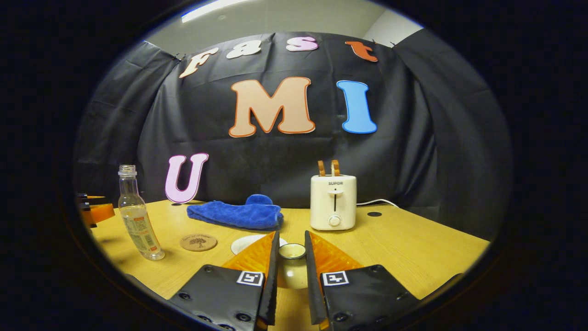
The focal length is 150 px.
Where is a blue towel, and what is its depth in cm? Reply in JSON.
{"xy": [236, 214], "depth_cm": 42.9}
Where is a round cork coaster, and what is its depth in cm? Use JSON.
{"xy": [198, 242], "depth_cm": 25.0}
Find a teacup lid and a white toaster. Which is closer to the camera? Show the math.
Teacup lid: pixel (292, 252), depth: about 11.3 cm
White toaster: pixel (333, 202), depth: about 36.5 cm
Compare the depths: 11.3 < 36.5
Closer: teacup lid
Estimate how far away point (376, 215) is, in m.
0.46
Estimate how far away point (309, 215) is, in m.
0.55
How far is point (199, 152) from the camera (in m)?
0.65
